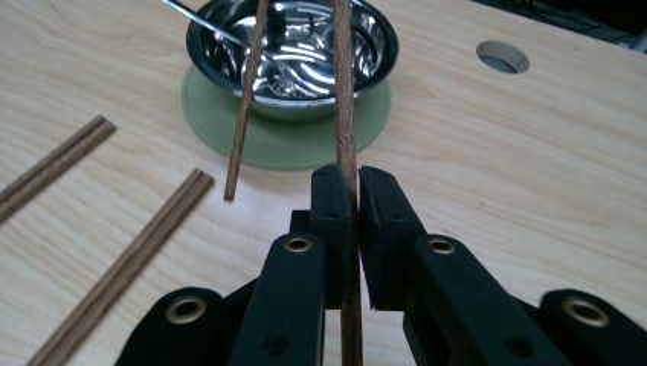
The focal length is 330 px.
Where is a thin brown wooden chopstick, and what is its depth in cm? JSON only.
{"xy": [57, 349], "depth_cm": 15.1}
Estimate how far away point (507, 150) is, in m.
0.246
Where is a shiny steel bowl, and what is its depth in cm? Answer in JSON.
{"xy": [295, 80], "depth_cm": 25.5}
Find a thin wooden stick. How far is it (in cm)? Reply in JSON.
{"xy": [261, 25], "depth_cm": 20.3}
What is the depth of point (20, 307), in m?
0.164
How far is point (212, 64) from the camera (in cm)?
20.0
